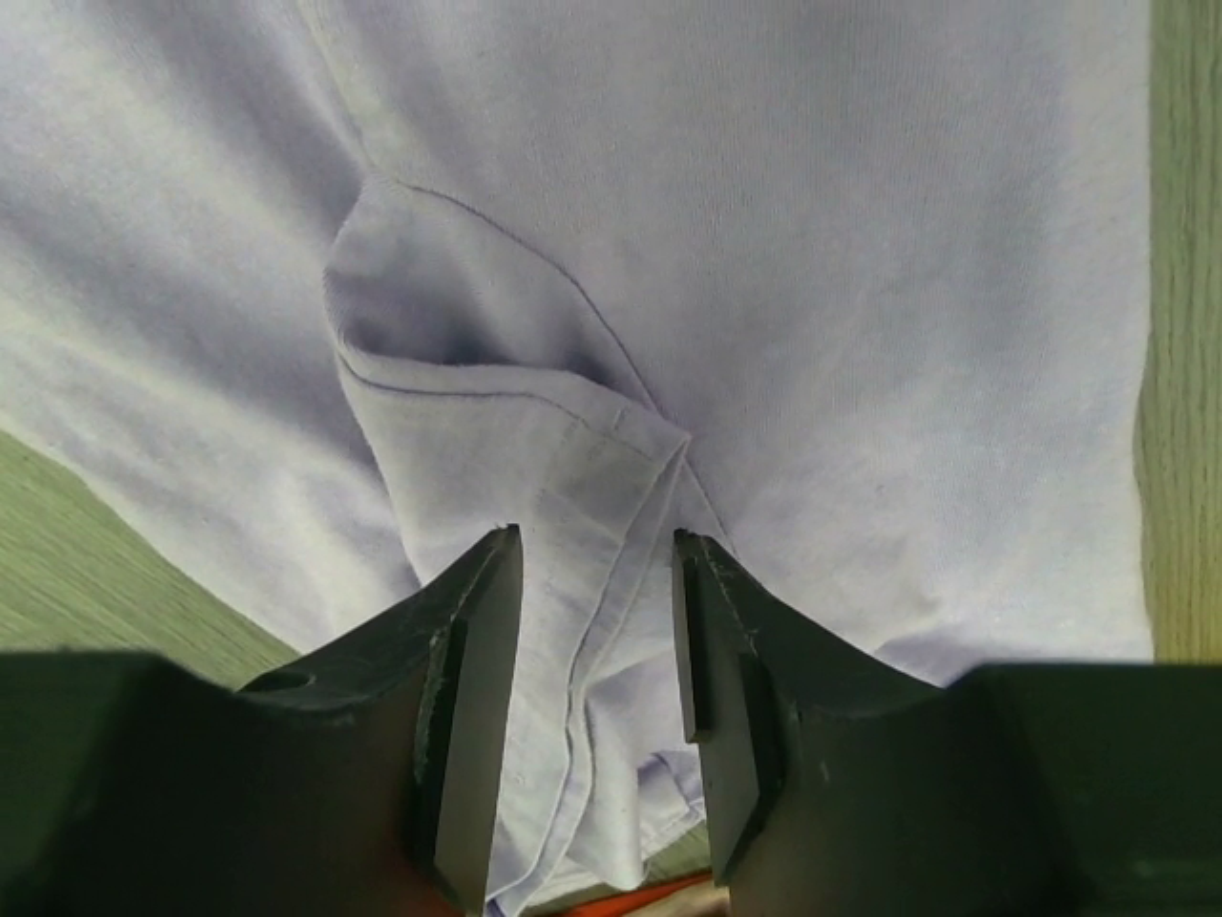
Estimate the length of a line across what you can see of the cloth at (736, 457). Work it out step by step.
Physical size ~ 23.0 cm
Endpoints: (54, 457), (1131, 457)
Size in the image = 1131 - 54 = 1077 px
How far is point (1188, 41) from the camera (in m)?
0.130
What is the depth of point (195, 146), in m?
0.117
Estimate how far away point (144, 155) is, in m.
0.118
